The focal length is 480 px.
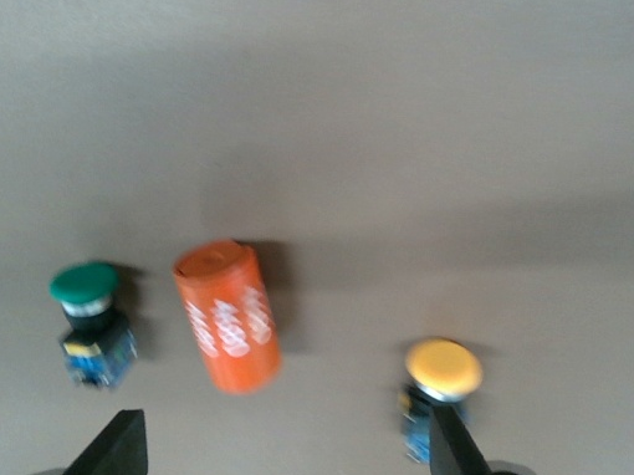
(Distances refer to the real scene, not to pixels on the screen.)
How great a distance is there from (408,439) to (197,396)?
0.15 m

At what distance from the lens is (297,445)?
0.36 metres

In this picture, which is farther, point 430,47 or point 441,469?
point 430,47

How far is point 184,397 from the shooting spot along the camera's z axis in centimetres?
35.4

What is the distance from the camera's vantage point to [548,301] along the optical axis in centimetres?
26.8

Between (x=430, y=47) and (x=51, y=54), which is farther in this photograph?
(x=51, y=54)

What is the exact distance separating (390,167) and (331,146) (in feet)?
0.11

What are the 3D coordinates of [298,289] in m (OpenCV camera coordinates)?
(-0.011, 0.031, 0.294)

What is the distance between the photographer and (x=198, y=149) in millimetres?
261

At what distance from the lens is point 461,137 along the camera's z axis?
0.771 feet

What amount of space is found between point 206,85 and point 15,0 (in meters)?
0.10

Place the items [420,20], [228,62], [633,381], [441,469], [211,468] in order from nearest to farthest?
[441,469], [420,20], [228,62], [633,381], [211,468]

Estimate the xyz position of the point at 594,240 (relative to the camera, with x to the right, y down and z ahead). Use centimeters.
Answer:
(14.4, 0.2, 24.7)

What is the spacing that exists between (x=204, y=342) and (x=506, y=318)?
0.571 ft

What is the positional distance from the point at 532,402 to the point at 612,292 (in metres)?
0.09

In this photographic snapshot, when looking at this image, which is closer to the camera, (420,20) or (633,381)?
(420,20)

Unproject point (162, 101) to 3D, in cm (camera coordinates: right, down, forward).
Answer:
(-8.1, -7.1, 25.2)

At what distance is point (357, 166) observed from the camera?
0.823ft

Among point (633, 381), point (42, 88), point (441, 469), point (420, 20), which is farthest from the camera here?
point (633, 381)

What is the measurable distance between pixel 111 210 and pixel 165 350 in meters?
0.11

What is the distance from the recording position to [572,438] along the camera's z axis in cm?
31.0

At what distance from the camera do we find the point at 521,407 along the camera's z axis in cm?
30.5

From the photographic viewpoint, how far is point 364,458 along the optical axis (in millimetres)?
351
